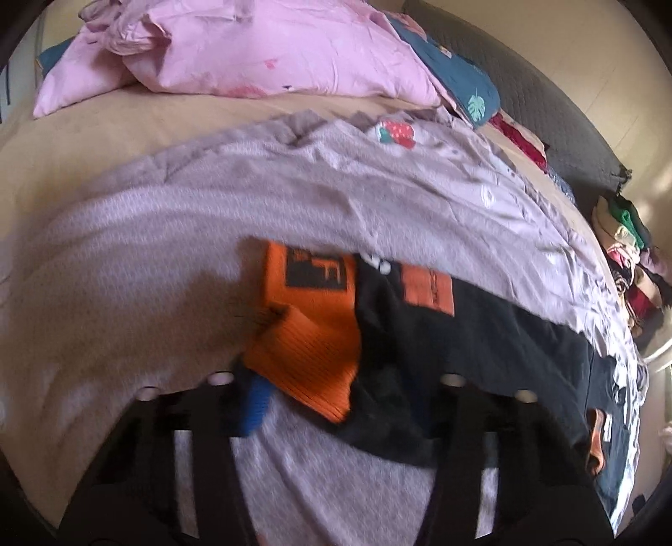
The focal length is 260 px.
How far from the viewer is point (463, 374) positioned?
0.128 m

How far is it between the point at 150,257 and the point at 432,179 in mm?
248

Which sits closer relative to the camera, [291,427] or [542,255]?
[291,427]

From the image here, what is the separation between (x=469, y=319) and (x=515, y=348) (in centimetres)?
5.5

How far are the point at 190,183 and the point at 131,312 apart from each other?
0.090m

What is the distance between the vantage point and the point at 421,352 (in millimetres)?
126

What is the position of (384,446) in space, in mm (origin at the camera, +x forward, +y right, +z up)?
(95, 22, -81)

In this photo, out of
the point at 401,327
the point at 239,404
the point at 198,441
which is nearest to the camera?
the point at 198,441

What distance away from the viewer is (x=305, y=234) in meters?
0.148

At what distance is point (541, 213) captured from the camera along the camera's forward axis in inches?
14.93

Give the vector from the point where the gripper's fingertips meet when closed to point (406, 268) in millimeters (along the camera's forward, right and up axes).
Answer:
(26, 44, 35)

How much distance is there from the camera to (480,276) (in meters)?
0.187

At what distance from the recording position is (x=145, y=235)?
11.2 cm

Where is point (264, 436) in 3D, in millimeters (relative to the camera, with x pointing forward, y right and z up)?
(86, -29, -68)

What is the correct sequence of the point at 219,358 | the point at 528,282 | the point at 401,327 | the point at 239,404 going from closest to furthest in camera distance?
the point at 239,404 < the point at 219,358 < the point at 401,327 < the point at 528,282

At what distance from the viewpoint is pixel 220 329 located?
0.342 feet

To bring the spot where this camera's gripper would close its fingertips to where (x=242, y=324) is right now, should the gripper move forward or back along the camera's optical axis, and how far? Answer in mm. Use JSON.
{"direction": "back", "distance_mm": 21}

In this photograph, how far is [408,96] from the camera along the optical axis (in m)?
0.485

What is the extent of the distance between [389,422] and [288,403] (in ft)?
0.151

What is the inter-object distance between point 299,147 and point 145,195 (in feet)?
0.432

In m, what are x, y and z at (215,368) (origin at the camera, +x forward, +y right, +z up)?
(0.095, -0.050, -0.042)

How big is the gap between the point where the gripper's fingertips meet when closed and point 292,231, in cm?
6.3

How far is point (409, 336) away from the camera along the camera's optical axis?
0.129 meters

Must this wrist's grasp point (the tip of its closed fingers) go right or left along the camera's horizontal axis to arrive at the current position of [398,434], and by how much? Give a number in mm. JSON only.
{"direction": "right", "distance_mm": 29}

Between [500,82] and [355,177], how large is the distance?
185.9 centimetres

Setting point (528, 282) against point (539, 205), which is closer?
point (528, 282)

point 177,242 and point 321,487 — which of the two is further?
point 177,242
